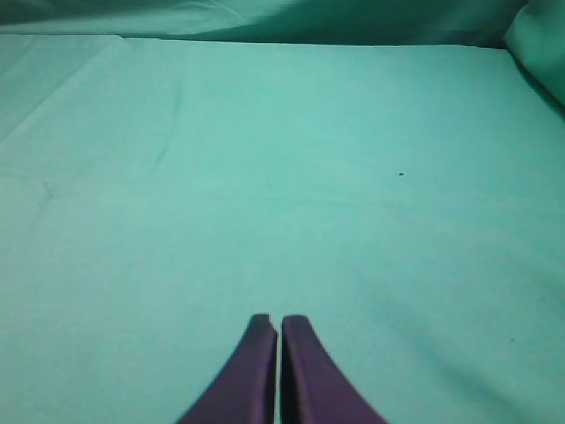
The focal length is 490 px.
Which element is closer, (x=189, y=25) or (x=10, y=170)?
(x=10, y=170)

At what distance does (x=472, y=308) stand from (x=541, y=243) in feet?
0.28

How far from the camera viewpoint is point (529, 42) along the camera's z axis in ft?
1.87

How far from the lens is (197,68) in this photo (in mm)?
599

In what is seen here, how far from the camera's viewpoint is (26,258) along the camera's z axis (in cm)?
33.1

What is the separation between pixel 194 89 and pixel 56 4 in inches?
12.75

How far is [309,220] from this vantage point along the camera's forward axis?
36.5cm

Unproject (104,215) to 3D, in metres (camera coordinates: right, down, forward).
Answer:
(-0.134, 0.003, 0.369)

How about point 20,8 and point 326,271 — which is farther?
point 20,8

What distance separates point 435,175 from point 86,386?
301mm

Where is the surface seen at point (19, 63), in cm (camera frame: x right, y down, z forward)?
(-33.3, -18.8, 62.1)

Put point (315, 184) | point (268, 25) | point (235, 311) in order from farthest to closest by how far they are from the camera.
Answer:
1. point (268, 25)
2. point (315, 184)
3. point (235, 311)

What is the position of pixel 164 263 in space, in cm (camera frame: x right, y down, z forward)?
(-7.9, 3.4, 32.9)

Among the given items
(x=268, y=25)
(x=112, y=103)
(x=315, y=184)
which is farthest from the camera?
(x=268, y=25)

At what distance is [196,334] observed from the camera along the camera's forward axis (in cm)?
28.4

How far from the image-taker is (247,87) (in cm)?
55.4

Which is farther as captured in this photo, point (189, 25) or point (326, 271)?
point (189, 25)

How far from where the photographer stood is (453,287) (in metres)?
0.31

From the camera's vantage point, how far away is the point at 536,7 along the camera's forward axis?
22.90 inches

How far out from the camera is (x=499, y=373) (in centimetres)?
26.4

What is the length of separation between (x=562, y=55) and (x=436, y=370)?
38.0 cm

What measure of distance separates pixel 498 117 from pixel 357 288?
27.8 centimetres

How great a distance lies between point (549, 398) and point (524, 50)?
17.85 inches
